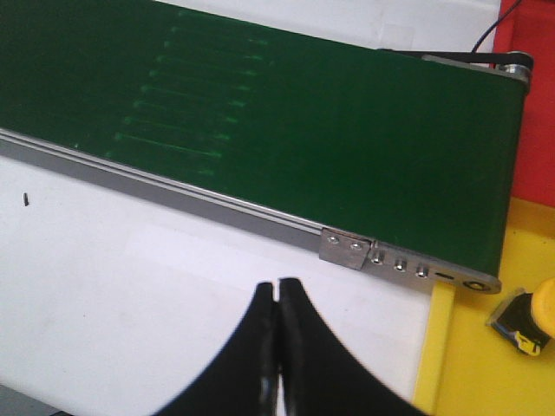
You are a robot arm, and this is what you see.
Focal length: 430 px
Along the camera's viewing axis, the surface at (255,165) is 298 mm out.
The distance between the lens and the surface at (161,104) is 322 mm.
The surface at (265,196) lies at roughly 289 mm from the camera.
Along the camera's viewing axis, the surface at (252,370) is 72 mm out.
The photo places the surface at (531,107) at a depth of 381 mm.
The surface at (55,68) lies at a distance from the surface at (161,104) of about 97 mm.
